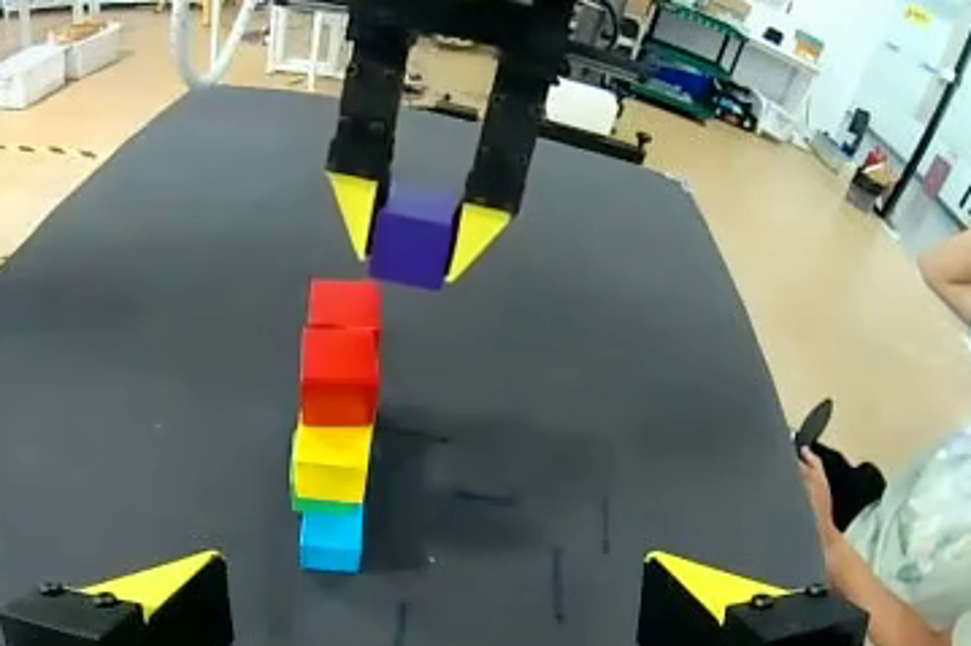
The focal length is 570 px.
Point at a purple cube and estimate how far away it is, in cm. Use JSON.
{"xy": [417, 220], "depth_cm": 21.9}
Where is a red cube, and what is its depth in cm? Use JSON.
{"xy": [339, 355], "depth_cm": 22.4}
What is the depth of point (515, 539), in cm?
31.1
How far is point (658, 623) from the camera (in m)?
0.092
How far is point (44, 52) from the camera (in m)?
2.011
